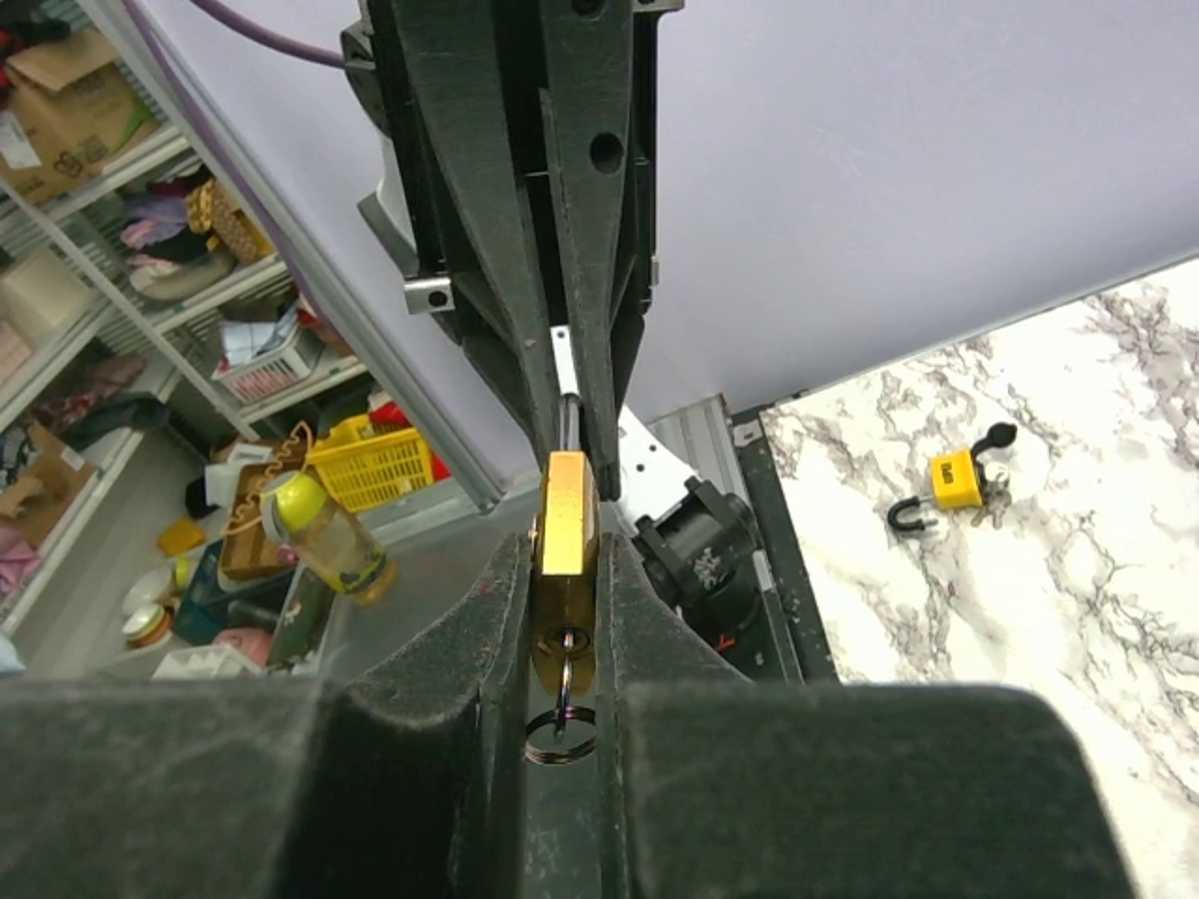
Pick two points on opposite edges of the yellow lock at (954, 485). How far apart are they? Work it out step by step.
Real span ≈ 4.7 cm
Edge pixels: (947, 453), (960, 506)
Apparent span = √((960 - 947)² + (506 - 453)²) = 55 px
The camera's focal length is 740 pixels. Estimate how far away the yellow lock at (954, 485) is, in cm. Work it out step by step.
Distance from the camera = focal length × real span / apparent span = 740 × 4.7 / 55 = 63.2 cm
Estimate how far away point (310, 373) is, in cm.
232.6
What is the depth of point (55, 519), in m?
1.88
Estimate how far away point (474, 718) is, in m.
0.07
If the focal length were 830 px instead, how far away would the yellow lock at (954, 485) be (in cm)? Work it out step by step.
Distance from the camera = focal length × real span / apparent span = 830 × 4.7 / 55 = 70.9 cm
